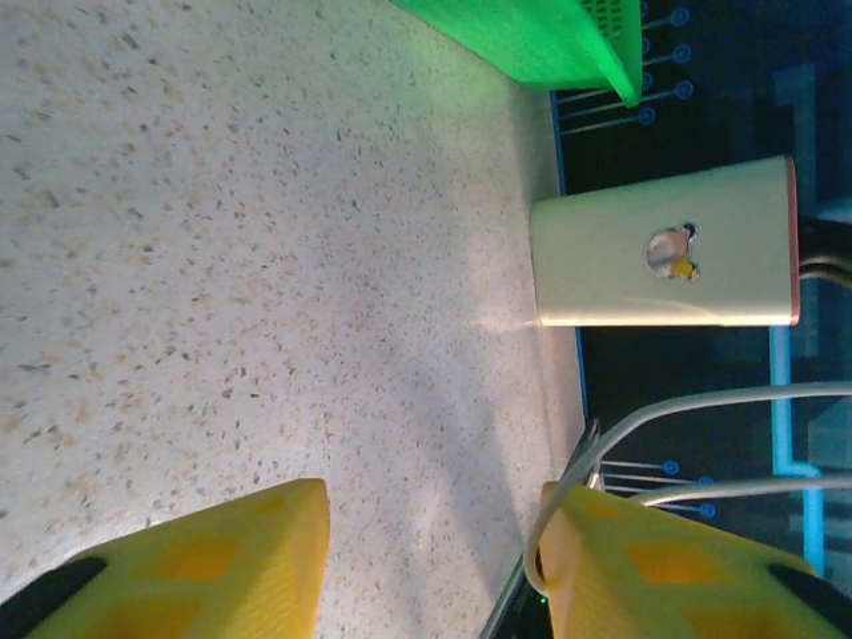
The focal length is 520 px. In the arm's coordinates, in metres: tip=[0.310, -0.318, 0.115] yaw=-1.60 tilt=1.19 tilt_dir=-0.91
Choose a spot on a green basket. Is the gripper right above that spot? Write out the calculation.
Green basket: at (546, 43)
Where the gripper would land: (104, 470)
Gap right in the image ≈ 0.191 m
Gap up in the image ≈ 0.232 m
Image right, in the arm's axes = (cos(yaw), sin(yaw)) = (cos(-1.60), sin(-1.60)) = (-0.029, -1.000)
Image up, in the arm's axes = (-sin(yaw), cos(yaw)) = (1.000, -0.029)
Move = gap right × image right + gap up × image up = 0.191 × (-0.029, -1.000) + 0.232 × (1.000, -0.029) = (0.226, -0.198) m
Target = tip + move = (0.310, -0.318) + (0.226, -0.198) = (0.536, -0.516) m
Length of the move = √(0.226² + (-0.198)²) = 0.300 m
Lined up (within 0.02 m)? 0.300 ≥ 0.02, so no
